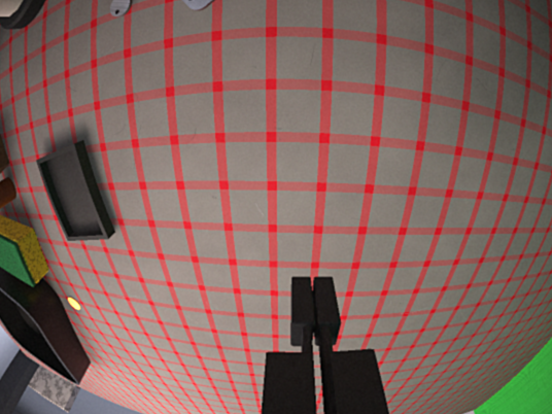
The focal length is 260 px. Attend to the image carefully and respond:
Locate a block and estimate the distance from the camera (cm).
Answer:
(0, 159), 17.1 cm

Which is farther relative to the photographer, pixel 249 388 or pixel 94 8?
pixel 249 388

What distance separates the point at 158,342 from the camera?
0.950 feet

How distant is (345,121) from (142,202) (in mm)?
168

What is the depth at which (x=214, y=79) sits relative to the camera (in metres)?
0.149

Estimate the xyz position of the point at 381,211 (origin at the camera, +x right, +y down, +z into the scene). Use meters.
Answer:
(0.079, 0.003, 0.182)

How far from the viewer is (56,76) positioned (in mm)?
146

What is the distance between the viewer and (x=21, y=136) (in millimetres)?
171

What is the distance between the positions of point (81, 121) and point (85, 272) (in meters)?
0.181

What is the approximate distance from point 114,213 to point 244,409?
16.84 inches

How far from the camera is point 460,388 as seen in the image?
13.55 inches

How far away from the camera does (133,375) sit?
0.368 m

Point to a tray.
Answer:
(74, 195)

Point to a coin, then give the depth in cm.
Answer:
(74, 303), 27.7 cm

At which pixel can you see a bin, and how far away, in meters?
[39, 309], 0.238 meters

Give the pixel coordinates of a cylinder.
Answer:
[0,194]

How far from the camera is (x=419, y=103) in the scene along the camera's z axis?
0.473 feet

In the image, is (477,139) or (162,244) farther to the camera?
(162,244)

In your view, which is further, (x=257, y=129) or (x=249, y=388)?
(x=249, y=388)

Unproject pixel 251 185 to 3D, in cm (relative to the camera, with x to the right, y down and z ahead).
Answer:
(-1.7, -1.5, 18.1)

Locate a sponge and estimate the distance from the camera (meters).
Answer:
[16,249], 0.193 meters

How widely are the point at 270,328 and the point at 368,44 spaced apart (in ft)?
0.870

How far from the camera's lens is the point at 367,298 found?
222 mm
